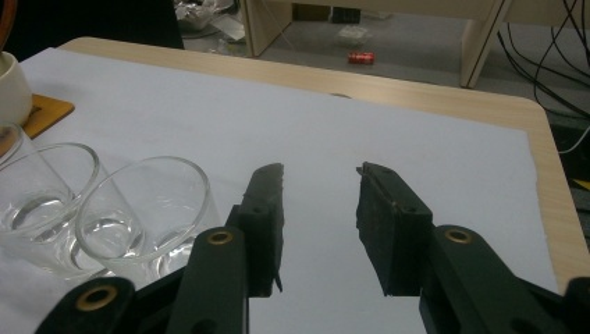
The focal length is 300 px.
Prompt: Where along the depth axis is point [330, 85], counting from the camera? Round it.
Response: 43 cm

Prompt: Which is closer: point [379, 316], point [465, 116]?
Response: point [379, 316]

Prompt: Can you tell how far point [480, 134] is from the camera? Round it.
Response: 32 cm

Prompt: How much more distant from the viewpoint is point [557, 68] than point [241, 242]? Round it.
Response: 154 cm

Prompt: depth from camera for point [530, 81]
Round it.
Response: 155 cm

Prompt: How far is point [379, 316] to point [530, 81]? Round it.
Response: 187 cm

